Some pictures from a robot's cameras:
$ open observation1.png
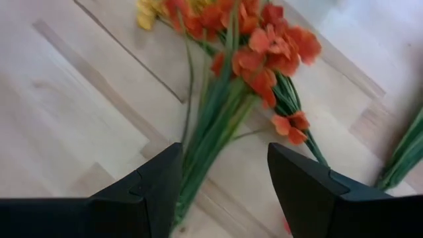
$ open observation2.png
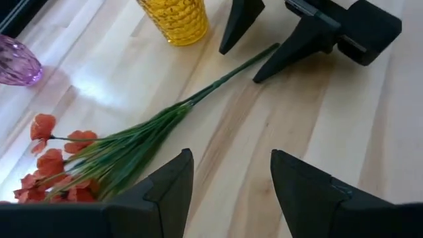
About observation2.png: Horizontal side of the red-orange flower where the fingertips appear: right
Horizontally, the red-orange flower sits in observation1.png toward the right.
